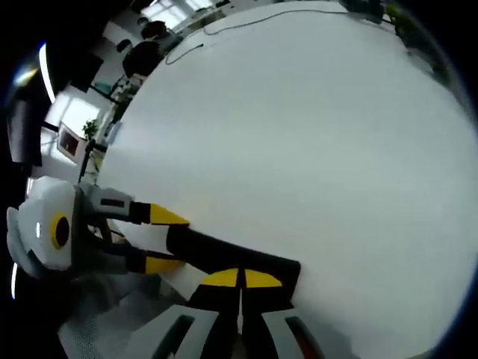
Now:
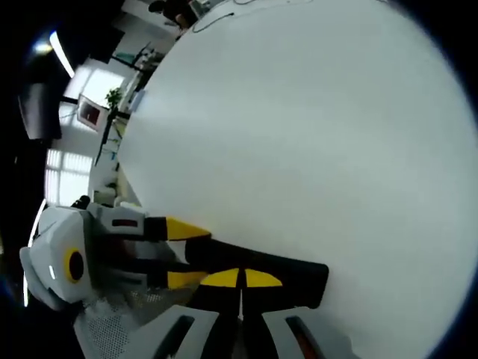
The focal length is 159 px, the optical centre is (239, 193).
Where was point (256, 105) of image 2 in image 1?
[224, 130]
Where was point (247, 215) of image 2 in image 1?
[224, 226]
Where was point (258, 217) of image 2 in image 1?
[233, 226]
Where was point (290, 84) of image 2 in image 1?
[253, 108]
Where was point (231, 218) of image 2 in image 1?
[210, 231]
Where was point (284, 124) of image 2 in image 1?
[249, 143]
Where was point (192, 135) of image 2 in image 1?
[168, 162]
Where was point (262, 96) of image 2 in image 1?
[229, 121]
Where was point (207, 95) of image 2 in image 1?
[180, 124]
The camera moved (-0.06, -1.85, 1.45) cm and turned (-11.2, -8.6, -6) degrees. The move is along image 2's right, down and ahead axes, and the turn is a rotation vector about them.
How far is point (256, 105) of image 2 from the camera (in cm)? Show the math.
Match in image 1: (224, 130)
Lens distortion: too large to triangulate
Depth by eye ~ 15.5 cm
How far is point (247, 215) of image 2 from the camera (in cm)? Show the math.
Match in image 1: (224, 226)
Lens distortion: small
Corrected for the turn = (224, 226) rotated by (11.2, 8.6, 6) degrees = (246, 194)
Disparity in y = 194 - 215 = -21 px
Pixels from centre = 194 - 193 = 1 px
Depth = (focal length * move down - pixels from centre * move ahead) / disparity = (159 * (-1.85) - 1 * 1.45) / (-21) = (-294.15 - 1.45) / (-21) = -295.6 / (-21) = 14.1 cm
